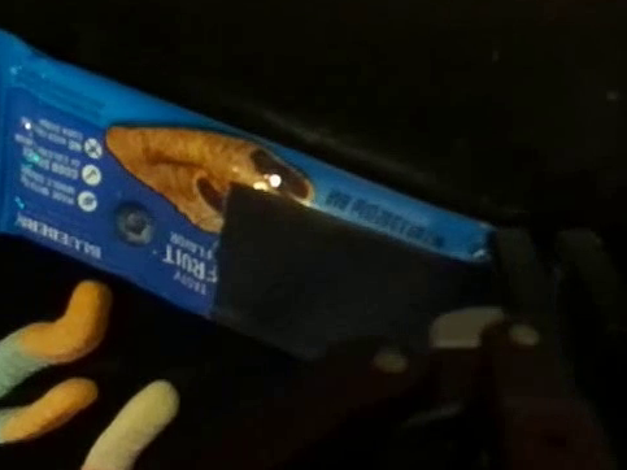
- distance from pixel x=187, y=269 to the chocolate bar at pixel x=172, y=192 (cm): 1.7
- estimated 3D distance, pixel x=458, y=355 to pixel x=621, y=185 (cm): 6.2
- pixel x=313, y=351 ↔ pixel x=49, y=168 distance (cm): 6.9
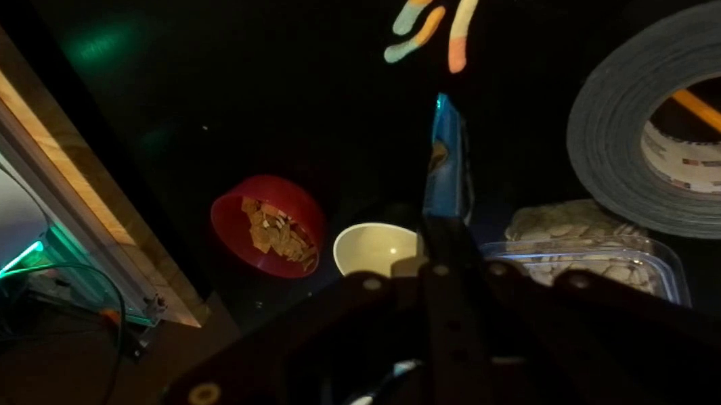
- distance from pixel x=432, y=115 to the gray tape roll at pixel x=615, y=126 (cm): 13.3
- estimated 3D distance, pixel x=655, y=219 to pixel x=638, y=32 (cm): 12.3
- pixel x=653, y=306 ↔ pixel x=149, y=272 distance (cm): 67.3
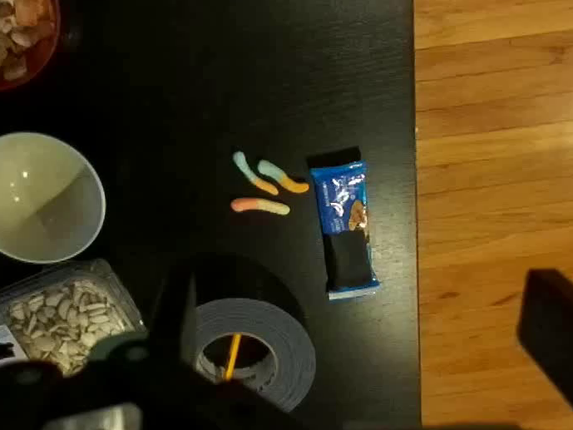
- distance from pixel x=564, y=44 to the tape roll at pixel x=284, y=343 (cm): 106.0
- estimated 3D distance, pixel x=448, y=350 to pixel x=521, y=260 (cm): 30.0
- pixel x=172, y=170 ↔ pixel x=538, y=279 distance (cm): 43.3
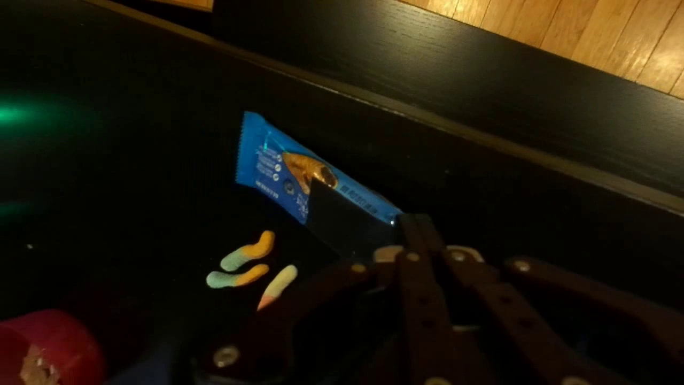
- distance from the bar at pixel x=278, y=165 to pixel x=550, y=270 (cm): 15.8
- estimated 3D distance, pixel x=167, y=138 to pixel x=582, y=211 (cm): 25.9
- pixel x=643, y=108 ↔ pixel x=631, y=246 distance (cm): 31.2
